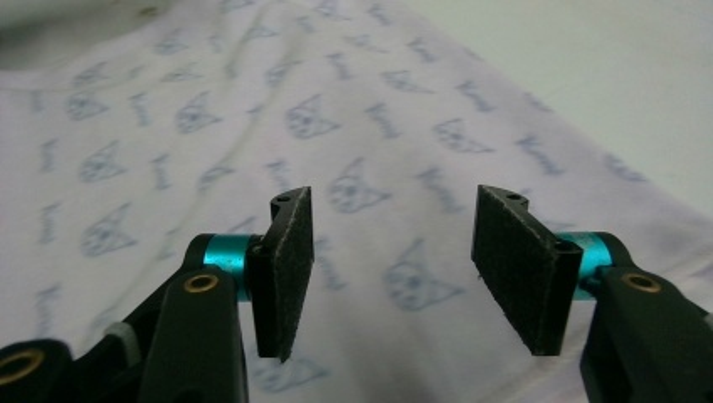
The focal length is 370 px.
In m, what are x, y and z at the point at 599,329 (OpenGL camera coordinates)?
(0.046, -0.024, -0.068)

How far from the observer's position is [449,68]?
225 millimetres

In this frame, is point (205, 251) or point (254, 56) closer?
point (205, 251)

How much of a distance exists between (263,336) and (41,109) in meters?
0.29

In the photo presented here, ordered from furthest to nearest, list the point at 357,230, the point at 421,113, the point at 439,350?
1. the point at 421,113
2. the point at 357,230
3. the point at 439,350

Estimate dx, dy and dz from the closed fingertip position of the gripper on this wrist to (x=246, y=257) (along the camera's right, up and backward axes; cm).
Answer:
(-3.1, -0.5, 3.7)

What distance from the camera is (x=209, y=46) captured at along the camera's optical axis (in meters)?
0.28

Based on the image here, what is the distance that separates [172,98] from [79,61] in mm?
119

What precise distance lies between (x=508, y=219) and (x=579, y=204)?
3.99 inches

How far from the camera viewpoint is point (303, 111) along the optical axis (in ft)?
0.73

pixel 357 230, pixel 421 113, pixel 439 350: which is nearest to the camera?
pixel 439 350

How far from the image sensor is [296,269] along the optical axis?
88 millimetres

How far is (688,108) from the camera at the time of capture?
190mm

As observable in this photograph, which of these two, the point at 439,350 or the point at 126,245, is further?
the point at 126,245

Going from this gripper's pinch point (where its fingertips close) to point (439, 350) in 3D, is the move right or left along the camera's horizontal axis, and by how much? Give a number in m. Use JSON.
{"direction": "right", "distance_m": 0.023}

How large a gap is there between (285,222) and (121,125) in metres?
0.21

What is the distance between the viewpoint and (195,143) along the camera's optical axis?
219mm

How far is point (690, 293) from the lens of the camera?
140 millimetres

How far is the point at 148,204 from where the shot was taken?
0.20 metres

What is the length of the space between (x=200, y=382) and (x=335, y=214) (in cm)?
13.0

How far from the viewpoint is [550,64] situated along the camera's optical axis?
0.22 meters

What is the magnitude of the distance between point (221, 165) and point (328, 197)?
0.07 m

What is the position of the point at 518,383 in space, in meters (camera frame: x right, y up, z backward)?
(0.058, -0.065, -0.129)

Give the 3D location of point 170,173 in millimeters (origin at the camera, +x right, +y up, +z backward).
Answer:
(-106, 16, -208)

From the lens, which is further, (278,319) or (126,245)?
(126,245)

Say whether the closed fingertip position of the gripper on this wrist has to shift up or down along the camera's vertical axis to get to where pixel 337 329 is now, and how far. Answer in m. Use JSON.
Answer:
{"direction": "down", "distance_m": 0.045}

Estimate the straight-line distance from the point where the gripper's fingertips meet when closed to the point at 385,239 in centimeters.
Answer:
5.5
